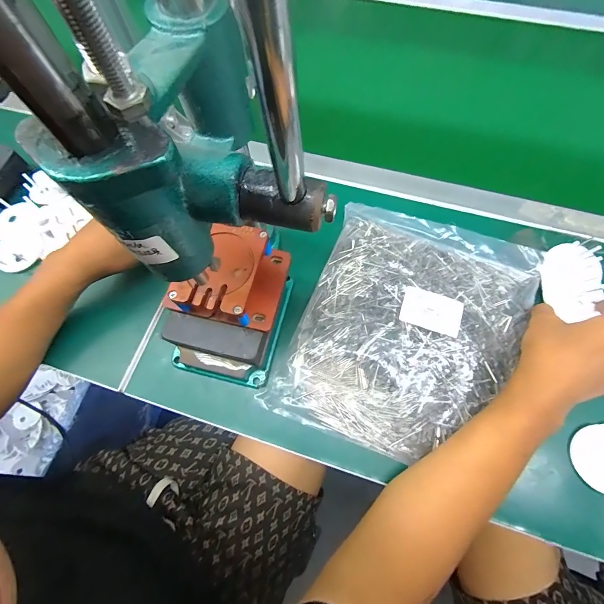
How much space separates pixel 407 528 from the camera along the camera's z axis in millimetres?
275

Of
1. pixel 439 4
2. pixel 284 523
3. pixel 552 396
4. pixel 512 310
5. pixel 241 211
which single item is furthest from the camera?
pixel 439 4

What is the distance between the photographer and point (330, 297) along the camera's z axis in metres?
0.369

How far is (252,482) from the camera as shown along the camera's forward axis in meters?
0.414

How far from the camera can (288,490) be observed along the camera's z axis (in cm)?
41.6

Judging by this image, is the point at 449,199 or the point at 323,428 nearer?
the point at 323,428

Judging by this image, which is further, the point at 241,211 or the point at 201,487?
the point at 201,487

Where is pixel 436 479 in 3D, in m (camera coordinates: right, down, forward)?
(0.119, 0.157, 0.282)

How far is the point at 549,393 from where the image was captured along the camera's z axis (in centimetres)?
26.7

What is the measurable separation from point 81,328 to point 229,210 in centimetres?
33.4

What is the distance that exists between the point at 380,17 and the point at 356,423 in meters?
0.709

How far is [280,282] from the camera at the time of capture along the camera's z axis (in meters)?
0.326

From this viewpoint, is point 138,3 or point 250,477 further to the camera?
point 250,477

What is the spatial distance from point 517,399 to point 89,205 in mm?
334

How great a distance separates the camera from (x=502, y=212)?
1.378ft

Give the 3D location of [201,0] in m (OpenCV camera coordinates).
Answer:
(-0.053, -0.158, 0.168)

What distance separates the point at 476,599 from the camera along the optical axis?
1.249ft

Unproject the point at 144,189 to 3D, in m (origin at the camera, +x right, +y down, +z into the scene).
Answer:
(-0.068, -0.048, 0.137)

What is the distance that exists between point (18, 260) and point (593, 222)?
2.464 feet

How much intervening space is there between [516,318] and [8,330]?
21.57 inches

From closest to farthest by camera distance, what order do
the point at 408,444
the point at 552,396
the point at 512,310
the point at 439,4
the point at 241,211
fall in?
the point at 241,211
the point at 552,396
the point at 408,444
the point at 512,310
the point at 439,4

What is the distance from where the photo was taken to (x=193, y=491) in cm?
45.7

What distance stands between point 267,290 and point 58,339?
0.272 metres
